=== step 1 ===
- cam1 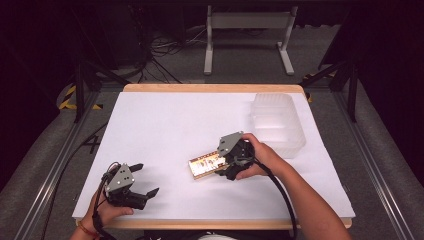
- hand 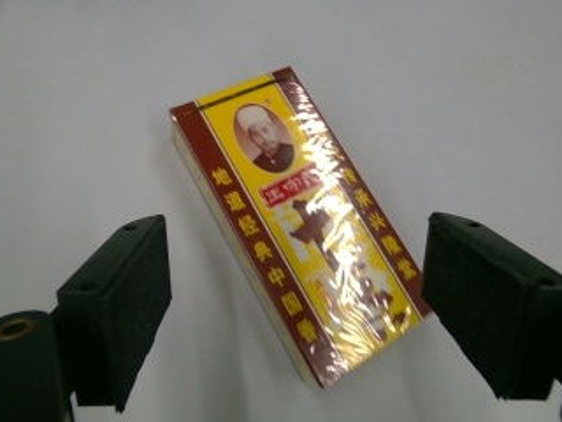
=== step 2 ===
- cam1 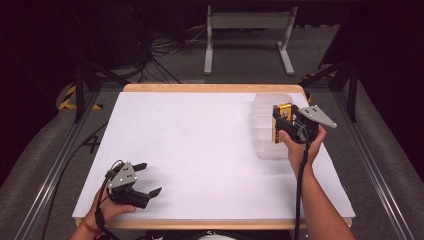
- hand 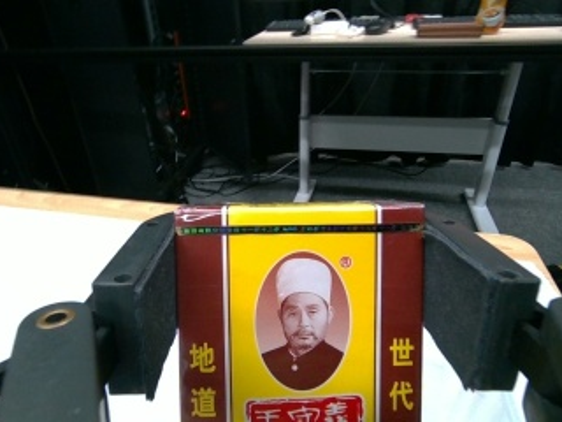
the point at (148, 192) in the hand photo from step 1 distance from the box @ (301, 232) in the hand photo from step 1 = 0.069 metres.
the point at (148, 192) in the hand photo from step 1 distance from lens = 0.165 metres.
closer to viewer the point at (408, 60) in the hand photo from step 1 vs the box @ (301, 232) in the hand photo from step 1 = The box @ (301, 232) in the hand photo from step 1.
